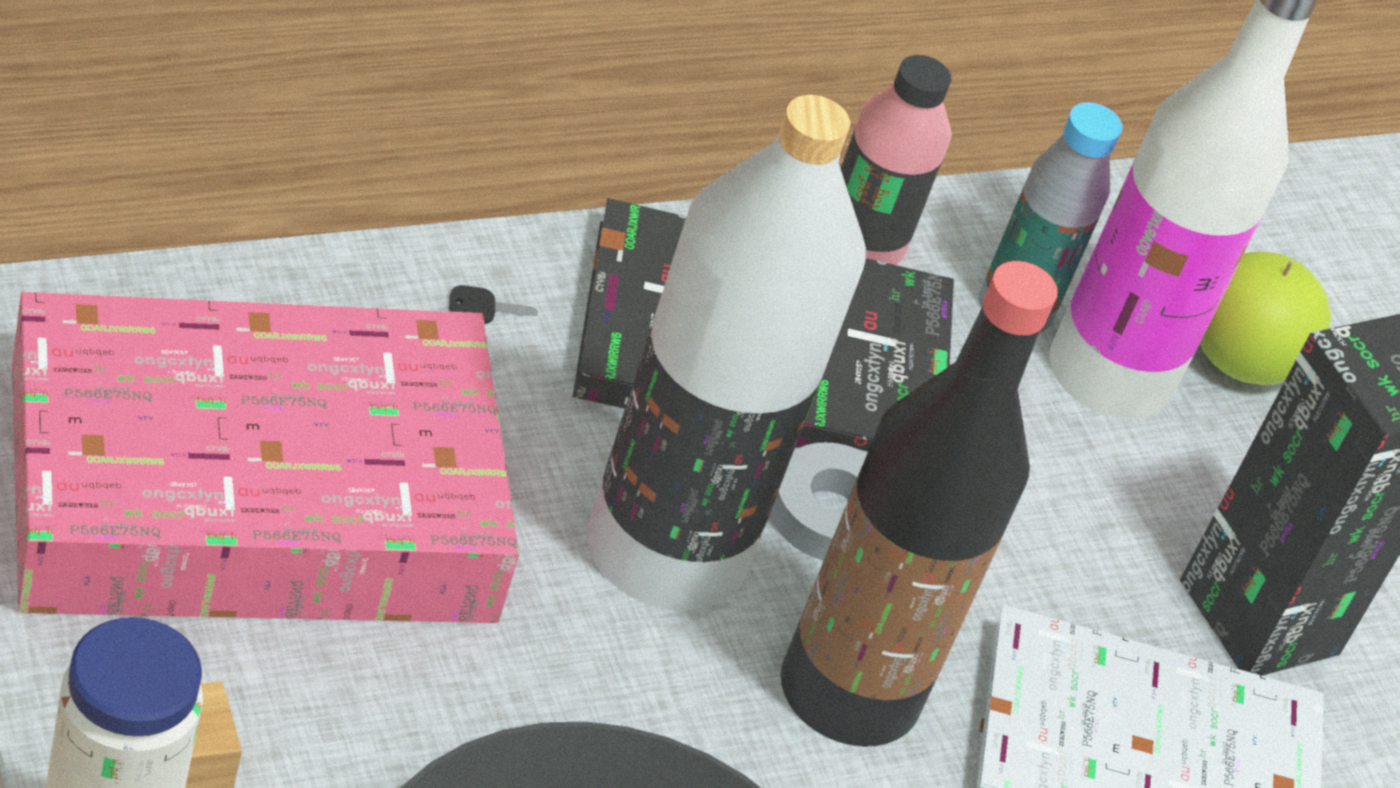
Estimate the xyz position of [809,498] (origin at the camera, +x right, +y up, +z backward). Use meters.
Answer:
(0.058, -0.056, -1.779)

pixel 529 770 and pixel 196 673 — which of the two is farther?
pixel 529 770

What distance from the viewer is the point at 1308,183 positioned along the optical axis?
82.07 inches

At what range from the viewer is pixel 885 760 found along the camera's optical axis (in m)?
1.696

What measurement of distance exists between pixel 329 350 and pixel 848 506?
0.291 m

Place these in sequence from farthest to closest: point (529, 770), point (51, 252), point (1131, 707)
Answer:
point (51, 252) → point (1131, 707) → point (529, 770)

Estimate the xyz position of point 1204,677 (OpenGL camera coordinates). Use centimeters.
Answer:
(26.5, -14.9, -175.7)

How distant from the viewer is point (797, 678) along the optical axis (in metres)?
1.692

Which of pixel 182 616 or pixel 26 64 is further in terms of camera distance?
pixel 26 64

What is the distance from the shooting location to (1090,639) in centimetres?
175.7

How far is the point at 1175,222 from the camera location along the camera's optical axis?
5.893ft

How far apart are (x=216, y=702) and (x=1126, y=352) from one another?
57.6cm

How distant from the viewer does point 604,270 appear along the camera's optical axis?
185.9cm

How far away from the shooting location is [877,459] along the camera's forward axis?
1582 millimetres

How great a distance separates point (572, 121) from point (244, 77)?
29.2 cm

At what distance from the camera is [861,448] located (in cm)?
182.5

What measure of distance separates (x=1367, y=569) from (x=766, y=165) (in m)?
0.425
